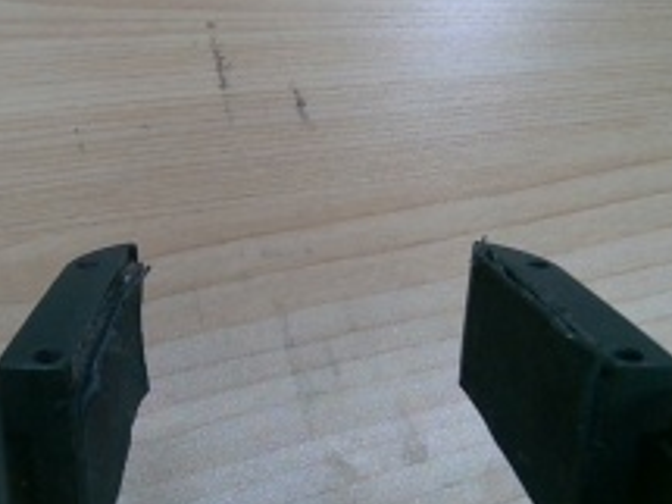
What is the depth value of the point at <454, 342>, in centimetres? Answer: 17.0 centimetres
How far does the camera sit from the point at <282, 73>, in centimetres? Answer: 20.9 centimetres
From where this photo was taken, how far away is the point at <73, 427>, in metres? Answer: 0.068 metres
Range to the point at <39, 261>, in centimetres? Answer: 16.1 centimetres
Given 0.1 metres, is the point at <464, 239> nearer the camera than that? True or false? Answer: False
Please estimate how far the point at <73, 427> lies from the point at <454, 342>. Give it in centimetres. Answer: 11.6 centimetres
